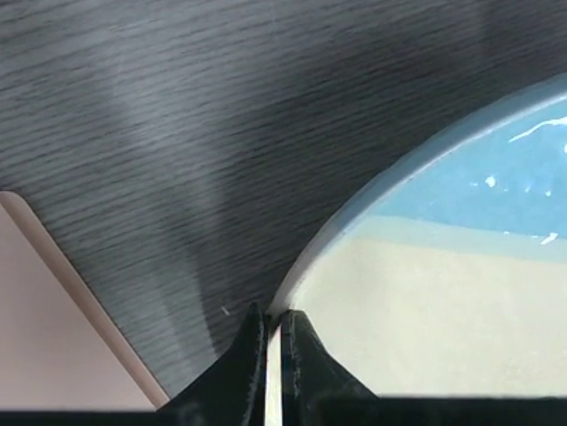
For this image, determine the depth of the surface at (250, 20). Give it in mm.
160 mm
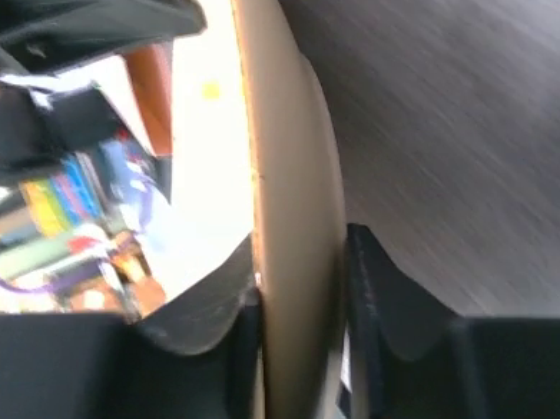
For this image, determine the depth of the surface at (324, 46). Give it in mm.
166 mm
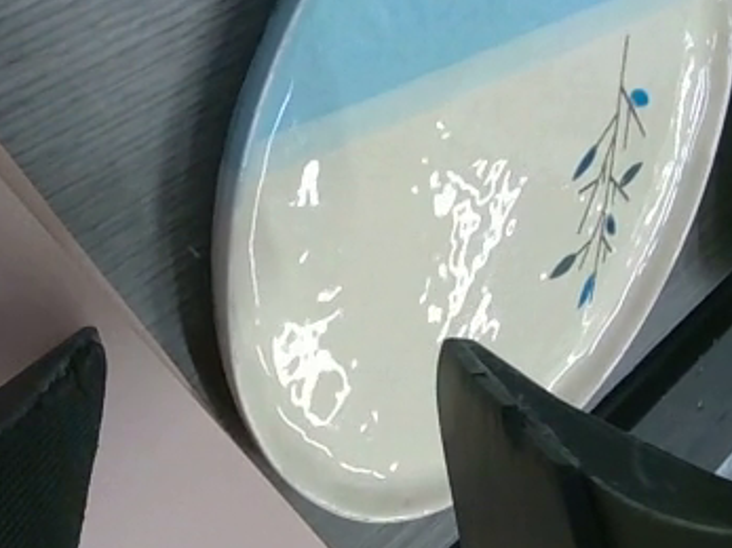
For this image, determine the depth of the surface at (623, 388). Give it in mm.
375 mm
